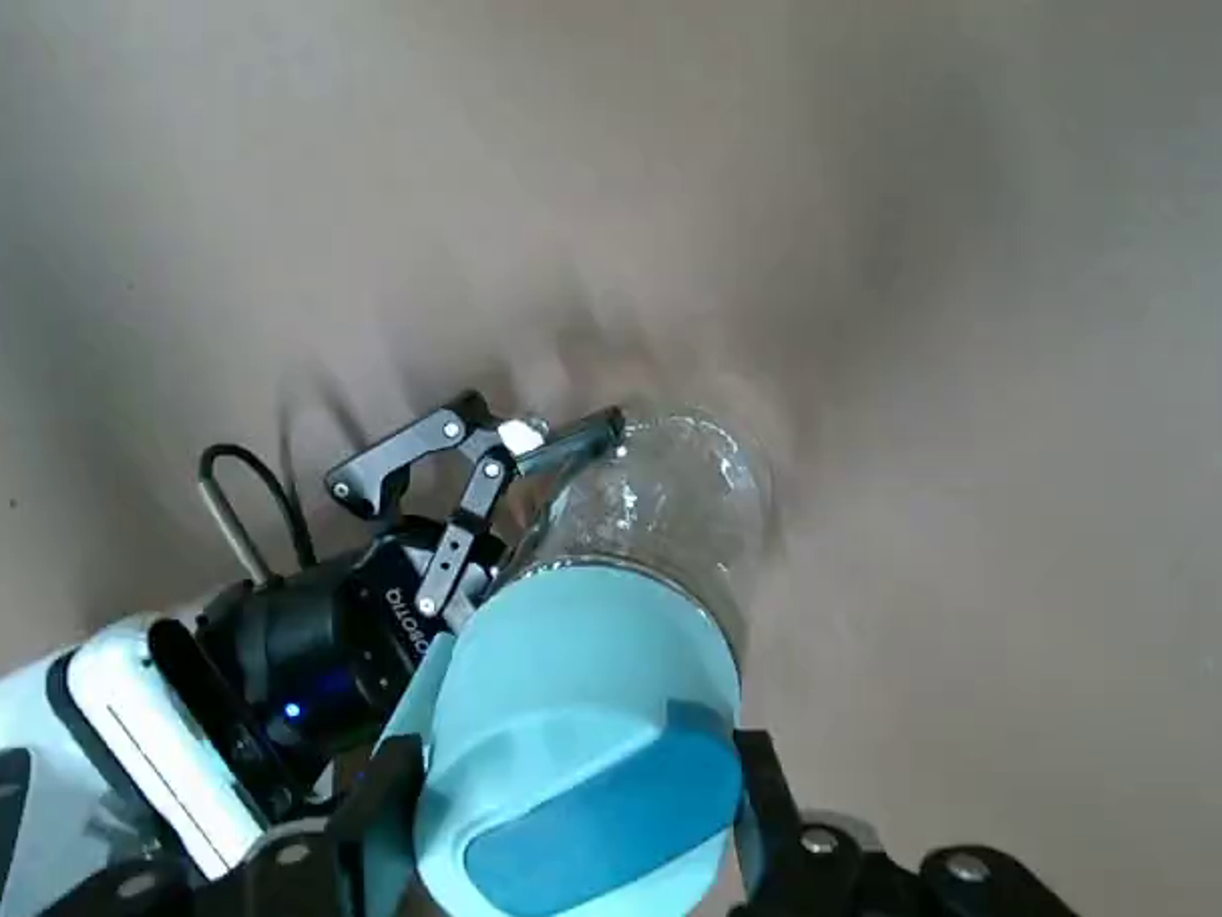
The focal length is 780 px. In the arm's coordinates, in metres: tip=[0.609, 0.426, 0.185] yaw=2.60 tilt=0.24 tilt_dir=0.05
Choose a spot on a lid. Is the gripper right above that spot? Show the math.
Lid: at (583, 674)
Where the gripper would land: (580, 759)
Error right in the image: about 0.003 m
Error up in the image: about 0.024 m
Image right, in the arm's axes = (cos(yaw), sin(yaw)) = (cos(2.60), sin(2.60)) = (-0.857, 0.516)
Image up, in the arm's axes = (-sin(yaw), cos(yaw)) = (-0.516, -0.857)
Move = error right * image right + error up * image up = 0.003 * (-0.857, 0.516) + 0.024 * (-0.516, -0.857) = (-0.015, -0.019) m
New position = tip + move = (0.609, 0.426) + (-0.015, -0.019) = (0.594, 0.407) m
Length of the move = sqrt((-0.015)^2 + (-0.019)^2) = 0.024 m
Lined up (within 0.02 m)? 0.024 >= 0.02, so no
